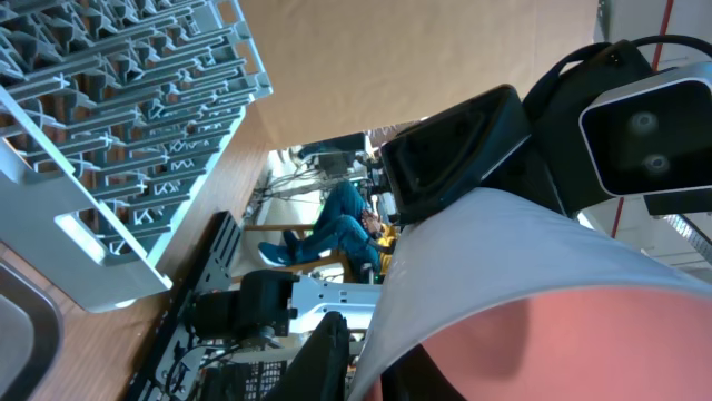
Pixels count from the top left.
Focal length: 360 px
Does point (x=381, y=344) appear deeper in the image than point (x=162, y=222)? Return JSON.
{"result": false}
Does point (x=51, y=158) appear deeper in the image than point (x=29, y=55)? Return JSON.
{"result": false}
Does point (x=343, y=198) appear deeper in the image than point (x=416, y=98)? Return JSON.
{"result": true}
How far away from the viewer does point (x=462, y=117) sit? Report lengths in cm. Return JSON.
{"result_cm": 15.2}
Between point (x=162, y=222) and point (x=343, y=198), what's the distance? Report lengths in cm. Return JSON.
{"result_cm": 167.1}
